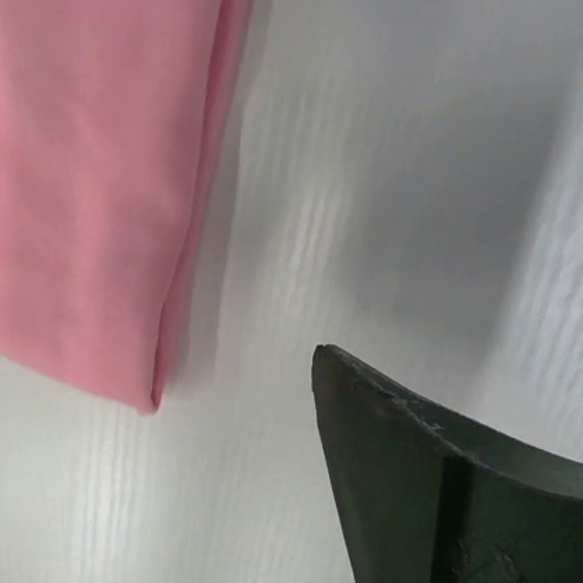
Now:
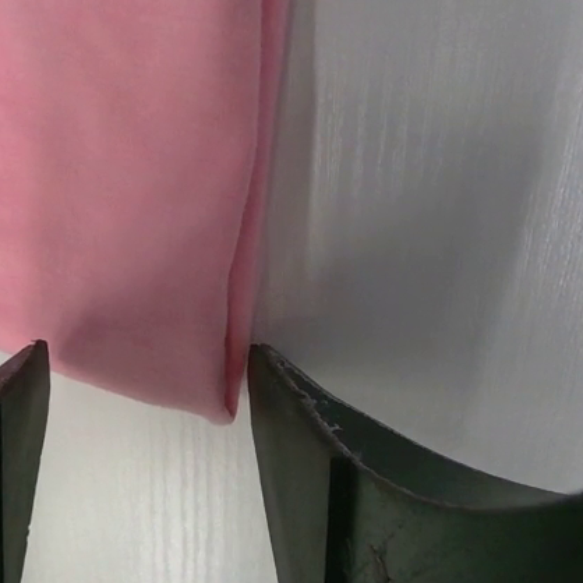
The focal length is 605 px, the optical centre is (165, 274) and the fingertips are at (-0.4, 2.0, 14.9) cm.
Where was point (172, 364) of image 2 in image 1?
[115, 363]
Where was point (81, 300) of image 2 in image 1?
[43, 309]
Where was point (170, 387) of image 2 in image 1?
[108, 380]
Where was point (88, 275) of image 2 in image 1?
[54, 289]
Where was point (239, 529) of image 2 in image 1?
[157, 492]
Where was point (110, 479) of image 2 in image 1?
[54, 448]
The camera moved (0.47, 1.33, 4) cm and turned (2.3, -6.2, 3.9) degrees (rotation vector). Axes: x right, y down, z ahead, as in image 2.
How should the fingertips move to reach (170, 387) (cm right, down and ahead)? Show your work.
In image 1: (108, 380)
Lens distortion: small, but the point shifts too little to triangulate reliably
Estimated depth ≈ 15.5 cm
Right of the camera = (x - centre x) × depth / focal length = (170 - 165) × 15.5 / 605 = 0.1 cm
Down from the camera = (y - centre y) × depth / focal length = (387 - 274) × 15.5 / 605 = 2.9 cm
Offset = (right, down, depth) - fingertips = (0.1, 2.9, 15.5) - (-0.4, 2.0, 14.9) = (0.5, 0.9, 0.6) cm
Between the fingers? yes
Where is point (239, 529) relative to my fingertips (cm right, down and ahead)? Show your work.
In image 1: (157, 492)
Lens distortion: small
With the camera's turn undone = (157, 492) rotated by (-2.3, 6.2, -3.9) degrees = (239, 519)
Parallax in y = 519 - 529 = -10 px
Pixels from centre = 519 - 274 = 245 px
Depth = (focal length × move down - pixels from centre × move ahead) / parallax = (605 × 1.33 - 245 × 4) / (-10) = (804.65 - 980) / (-10) = -175.35 / (-10) = 17.5 cm
Right of the camera = (x - centre x) × depth / focal length = (239 - 165) × 17.5 / 605 = 2.1 cm
Down from the camera = (y - centre y) × depth / focal length = (529 - 274) × 17.5 / 605 = 7.4 cm
Offset = (right, down, depth) - fingertips = (2.1, 7.4, 17.5) - (-0.4, 2.0, 14.9) = (2.5, 5.4, 2.6) cm
Between the fingers? no
